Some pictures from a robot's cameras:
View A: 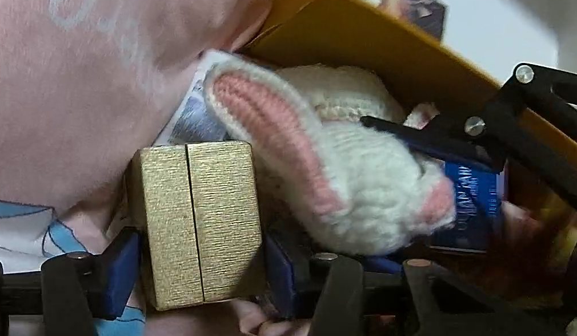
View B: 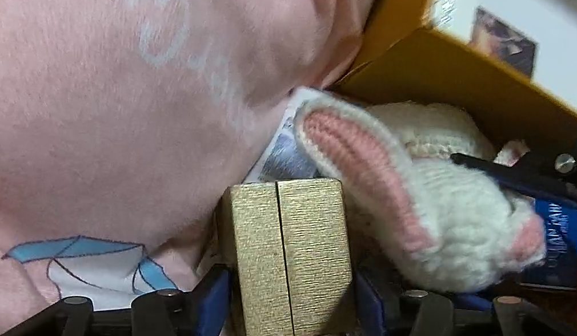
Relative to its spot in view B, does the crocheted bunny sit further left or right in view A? left
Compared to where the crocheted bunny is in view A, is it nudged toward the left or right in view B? right
